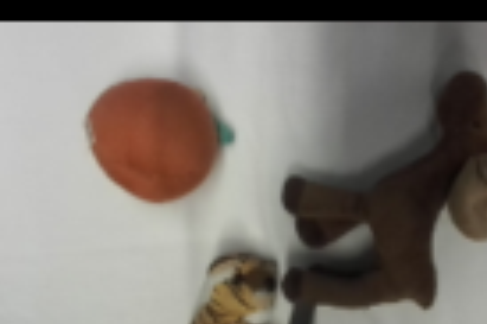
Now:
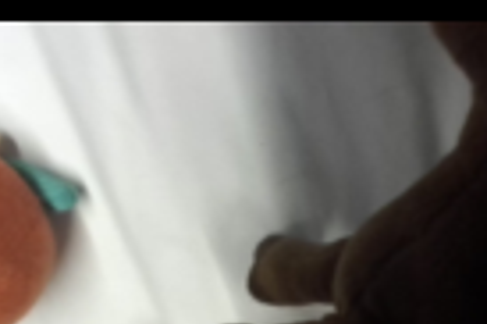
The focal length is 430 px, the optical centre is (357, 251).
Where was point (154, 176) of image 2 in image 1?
[277, 141]
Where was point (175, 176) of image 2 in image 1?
[288, 145]
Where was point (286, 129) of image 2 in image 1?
[357, 138]
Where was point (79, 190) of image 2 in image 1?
[231, 136]
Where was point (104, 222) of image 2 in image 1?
[238, 158]
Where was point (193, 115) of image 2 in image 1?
[311, 116]
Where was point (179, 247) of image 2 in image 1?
[275, 184]
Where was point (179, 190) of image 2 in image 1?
[287, 153]
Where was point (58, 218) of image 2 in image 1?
[212, 148]
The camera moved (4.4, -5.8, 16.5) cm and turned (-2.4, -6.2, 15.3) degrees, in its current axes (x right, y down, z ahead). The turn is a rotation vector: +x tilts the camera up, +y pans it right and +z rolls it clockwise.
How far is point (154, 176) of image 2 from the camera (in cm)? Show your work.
In image 1: (277, 141)
Lens distortion: small
With the camera's turn undone = (277, 141) rotated by (2.4, 6.2, -15.3) degrees = (295, 143)
Disparity in x = 295 − 154 = 141 px
Pixels from centre = 295 − 357 = -62 px
Depth = (focal length × move right − pixels from centre × move ahead) ÷ disparity = (430 × 4.4 − (-62) × 16.5) ÷ 141 = (1892 − (-1023)) ÷ 141 = 2915 ÷ 141 = 20.7 cm
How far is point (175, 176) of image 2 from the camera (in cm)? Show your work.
In image 1: (288, 145)
Lens distortion: small
With the camera's turn undone = (288, 145) rotated by (2.4, 6.2, -15.3) degrees = (306, 143)
Disparity in x = 306 − 175 = 131 px
Pixels from centre = 306 − 357 = -51 px
Depth = (focal length × move right − pixels from centre × move ahead) ÷ disparity = (430 × 4.4 − (-51) × 16.5) ÷ 131 = (1892 − (-841.5)) ÷ 131 = 2733.5 ÷ 131 = 20.9 cm
